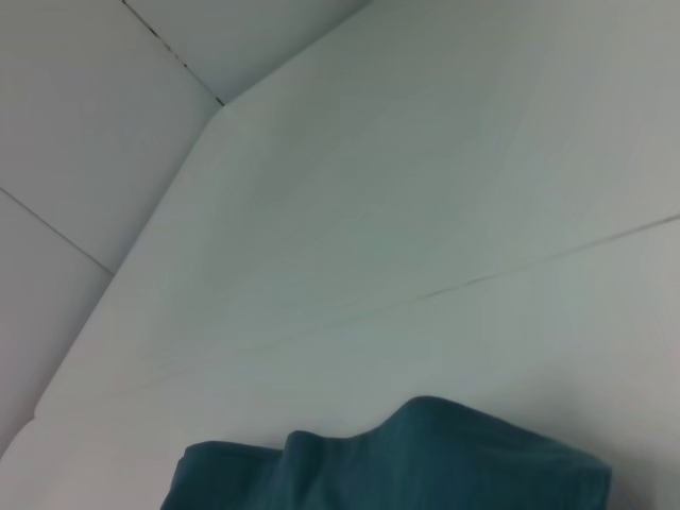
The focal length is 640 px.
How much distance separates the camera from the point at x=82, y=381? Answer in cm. It's 69 centimetres away.
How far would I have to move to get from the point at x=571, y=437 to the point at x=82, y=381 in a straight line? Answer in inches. ~22 inches
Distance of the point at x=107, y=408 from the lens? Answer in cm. 61 centimetres or so.
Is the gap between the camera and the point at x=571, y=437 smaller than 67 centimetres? yes
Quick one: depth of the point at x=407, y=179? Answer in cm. Looks like 51 centimetres.
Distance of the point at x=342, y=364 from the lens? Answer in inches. 16 inches or so.
